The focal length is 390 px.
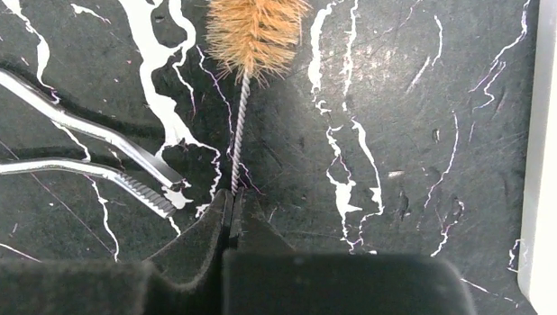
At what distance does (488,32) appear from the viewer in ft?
0.41

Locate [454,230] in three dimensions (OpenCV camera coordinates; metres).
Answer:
(0.073, 0.030, 0.167)

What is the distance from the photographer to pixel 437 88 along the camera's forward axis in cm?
13.4

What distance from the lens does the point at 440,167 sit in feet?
0.49

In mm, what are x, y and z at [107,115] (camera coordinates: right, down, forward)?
(-59, -14, 131)

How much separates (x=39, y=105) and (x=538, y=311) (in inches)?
8.86

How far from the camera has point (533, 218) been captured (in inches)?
6.22

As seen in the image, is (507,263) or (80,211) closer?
(80,211)

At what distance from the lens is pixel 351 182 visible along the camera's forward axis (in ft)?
0.50

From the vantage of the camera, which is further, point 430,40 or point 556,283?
point 556,283

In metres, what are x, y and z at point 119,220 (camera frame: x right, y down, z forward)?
(-0.064, 0.026, 0.154)

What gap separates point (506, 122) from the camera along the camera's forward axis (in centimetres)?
14.2

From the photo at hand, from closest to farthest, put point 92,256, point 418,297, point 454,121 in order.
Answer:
point 418,297 < point 454,121 < point 92,256

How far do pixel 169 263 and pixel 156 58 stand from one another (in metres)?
0.07

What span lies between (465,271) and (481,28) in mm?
109

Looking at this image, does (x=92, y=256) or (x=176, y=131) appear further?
(x=92, y=256)

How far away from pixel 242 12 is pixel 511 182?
121mm

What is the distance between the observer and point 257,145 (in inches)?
5.53

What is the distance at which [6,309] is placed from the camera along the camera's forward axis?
0.03 m

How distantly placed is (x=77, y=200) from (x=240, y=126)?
0.07 metres

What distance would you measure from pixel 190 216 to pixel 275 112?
0.183ft

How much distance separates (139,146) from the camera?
13.7 cm

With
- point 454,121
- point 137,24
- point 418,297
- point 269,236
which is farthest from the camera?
point 454,121
